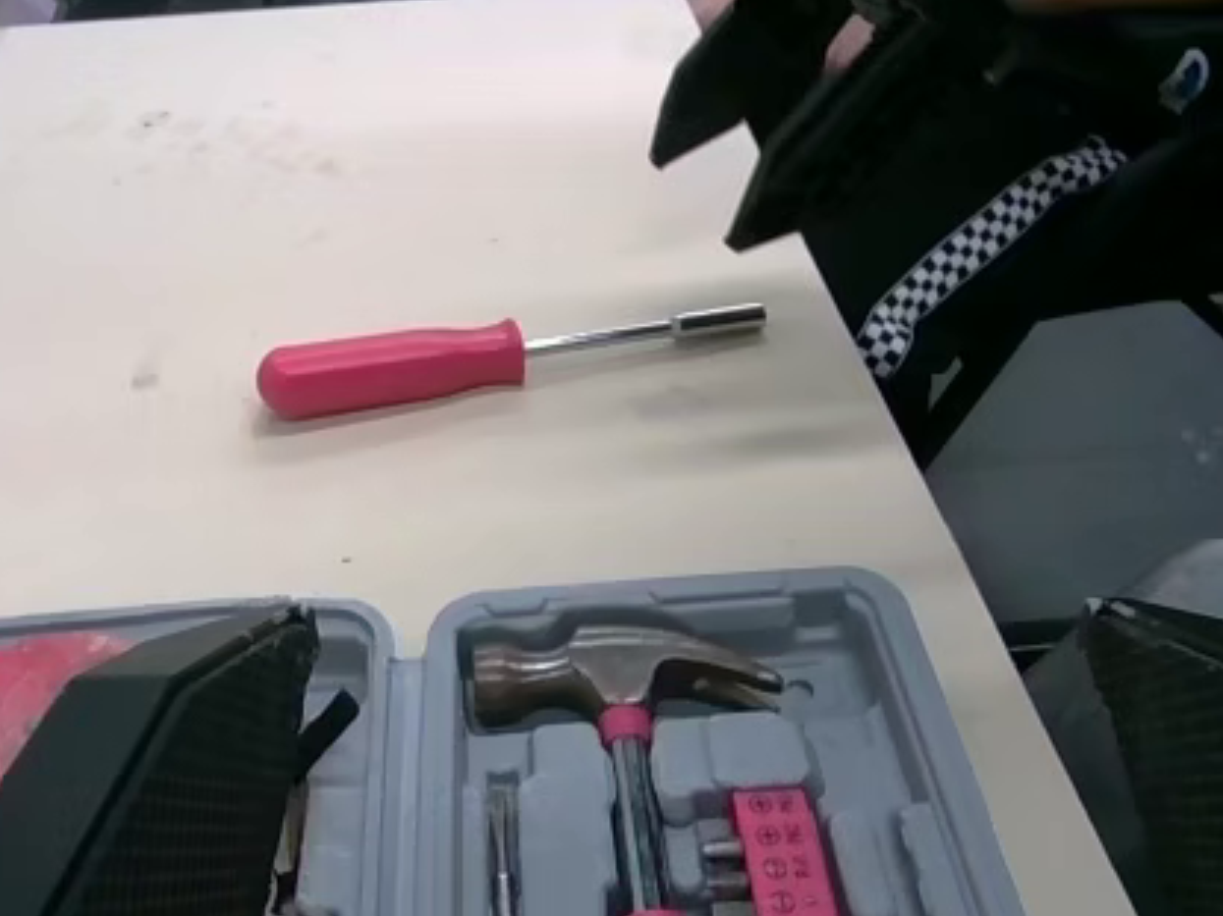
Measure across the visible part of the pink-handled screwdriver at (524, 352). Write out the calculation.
Real size: about 17.1 cm
Opposite edges: (257, 387), (763, 322)
Size in the image = sqrt((763 - 257)^2 + (387 - 322)^2) = 510 px
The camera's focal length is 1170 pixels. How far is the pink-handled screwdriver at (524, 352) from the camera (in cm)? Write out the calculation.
Depth = focal length * real size / size in the image = 1170 * 17.1 / 510 = 39.2 cm
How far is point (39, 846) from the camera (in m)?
0.06
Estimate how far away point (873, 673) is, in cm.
28.4
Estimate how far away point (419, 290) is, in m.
0.43
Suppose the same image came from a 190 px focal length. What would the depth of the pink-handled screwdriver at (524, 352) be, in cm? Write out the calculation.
Depth = focal length * real size / size in the image = 190 * 17.1 / 510 = 6.4 cm
